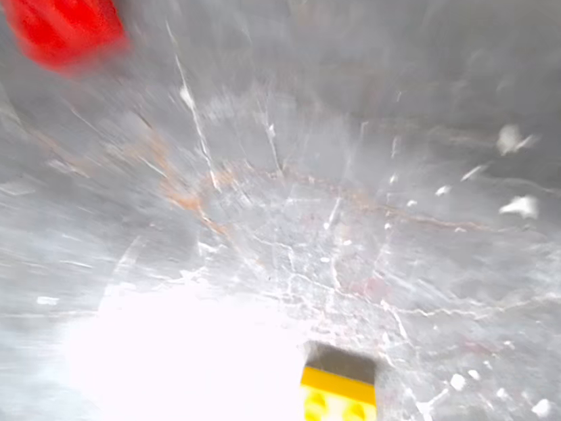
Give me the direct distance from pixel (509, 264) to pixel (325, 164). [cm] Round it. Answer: About 8 cm.
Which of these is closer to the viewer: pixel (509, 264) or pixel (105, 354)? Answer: Pixel (509, 264).
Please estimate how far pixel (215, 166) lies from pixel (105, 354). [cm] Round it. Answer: About 10 cm.
